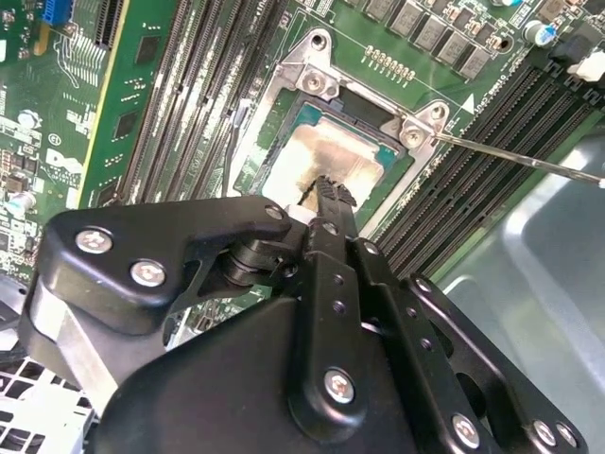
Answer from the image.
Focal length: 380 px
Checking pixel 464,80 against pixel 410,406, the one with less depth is pixel 410,406.
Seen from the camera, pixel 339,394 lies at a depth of 6.1cm.
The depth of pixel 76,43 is 13.9cm.
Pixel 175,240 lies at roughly 8.1cm from the camera.
